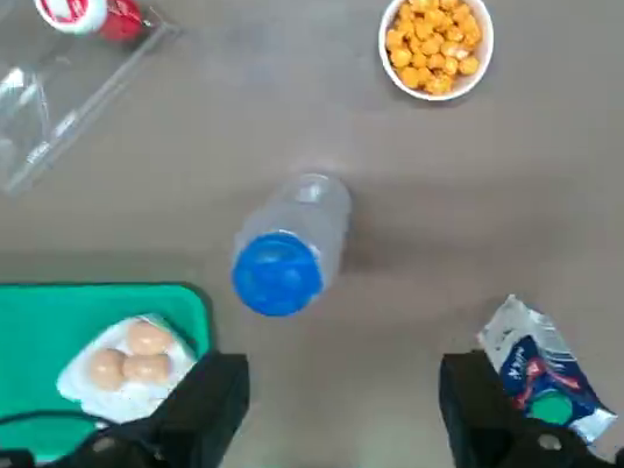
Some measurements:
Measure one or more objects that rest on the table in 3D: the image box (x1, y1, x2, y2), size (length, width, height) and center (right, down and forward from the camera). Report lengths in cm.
clear plastic container: [232, 173, 352, 315], [7.7, 6.7, 24.8], [-0.5, -1.1, 44.7] cm

